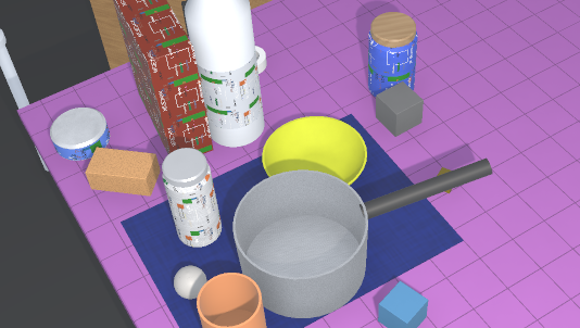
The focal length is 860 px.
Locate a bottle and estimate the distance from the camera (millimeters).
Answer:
(225,54), 1157 millimeters

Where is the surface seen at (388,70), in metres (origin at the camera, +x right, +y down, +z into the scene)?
(0.146, -0.140, 1.281)

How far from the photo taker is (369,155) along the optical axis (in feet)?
4.165

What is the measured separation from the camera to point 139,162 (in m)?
1.237

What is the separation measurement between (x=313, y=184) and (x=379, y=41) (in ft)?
0.819

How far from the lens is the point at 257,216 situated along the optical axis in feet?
3.811

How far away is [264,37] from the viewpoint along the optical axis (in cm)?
145.5

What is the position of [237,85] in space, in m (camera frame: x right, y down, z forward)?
(-0.074, -0.110, 1.204)

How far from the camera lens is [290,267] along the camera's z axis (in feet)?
3.761

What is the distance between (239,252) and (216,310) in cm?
8.5

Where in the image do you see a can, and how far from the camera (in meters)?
(79, 133), 1.288 meters

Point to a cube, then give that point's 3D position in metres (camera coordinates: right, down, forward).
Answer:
(399, 109), at (0.160, -0.080, 1.259)

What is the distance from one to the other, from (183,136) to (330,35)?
349mm

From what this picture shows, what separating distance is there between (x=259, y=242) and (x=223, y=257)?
0.053 meters

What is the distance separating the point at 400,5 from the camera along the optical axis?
1.487 metres

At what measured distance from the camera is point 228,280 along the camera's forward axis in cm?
105.7

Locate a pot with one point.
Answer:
(318, 235)

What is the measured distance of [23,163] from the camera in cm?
232.1
